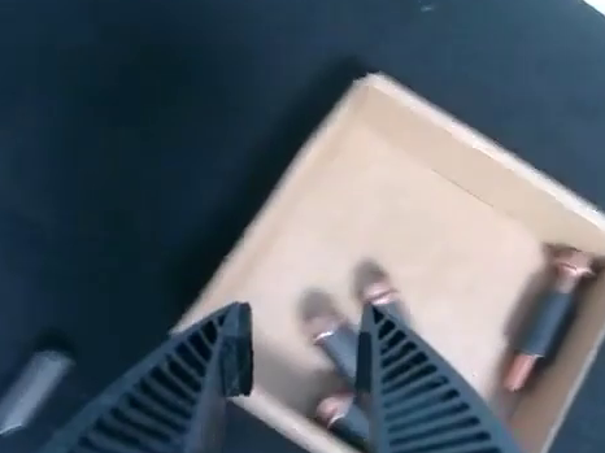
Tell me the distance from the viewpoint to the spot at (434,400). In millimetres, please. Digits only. 99
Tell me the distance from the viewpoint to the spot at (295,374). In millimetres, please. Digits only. 283
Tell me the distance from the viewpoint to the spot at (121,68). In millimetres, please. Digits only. 313
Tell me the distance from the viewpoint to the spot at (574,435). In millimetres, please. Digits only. 287
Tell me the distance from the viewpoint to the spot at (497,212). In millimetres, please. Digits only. 312
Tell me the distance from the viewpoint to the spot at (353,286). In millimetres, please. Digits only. 295
